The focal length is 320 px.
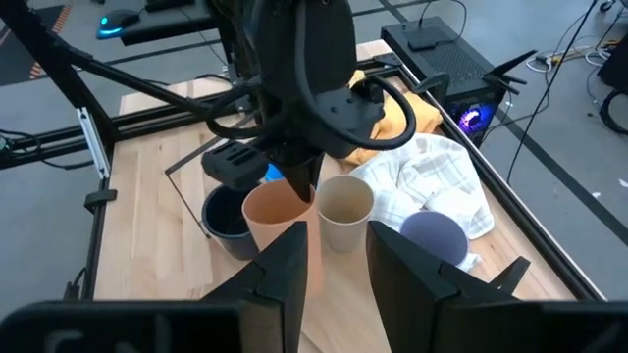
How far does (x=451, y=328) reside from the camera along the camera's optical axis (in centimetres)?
5.6

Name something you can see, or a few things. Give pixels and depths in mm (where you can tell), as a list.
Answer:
- lavender cup (434, 238): 401 mm
- orange cup (277, 218)
- upright beige cup (345, 208): 483 mm

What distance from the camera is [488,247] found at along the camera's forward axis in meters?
0.54

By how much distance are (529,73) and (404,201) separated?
2266 millimetres

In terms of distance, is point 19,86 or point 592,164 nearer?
point 592,164

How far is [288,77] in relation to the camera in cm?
18.8

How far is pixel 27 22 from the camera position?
1.755 feet

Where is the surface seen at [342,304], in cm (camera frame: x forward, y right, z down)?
(45.1, 4.5, 17.7)

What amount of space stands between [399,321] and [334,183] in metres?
0.38

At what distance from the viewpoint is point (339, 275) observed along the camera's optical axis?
47.8 centimetres

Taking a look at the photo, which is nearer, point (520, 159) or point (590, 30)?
point (520, 159)

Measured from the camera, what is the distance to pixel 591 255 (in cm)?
137.3

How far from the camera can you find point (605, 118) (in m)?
1.82

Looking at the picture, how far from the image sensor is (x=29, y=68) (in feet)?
8.19

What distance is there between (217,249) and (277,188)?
26.4cm

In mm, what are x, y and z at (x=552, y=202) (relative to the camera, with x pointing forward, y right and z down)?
(1541, 1174, 113)

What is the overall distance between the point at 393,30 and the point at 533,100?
1.25 meters
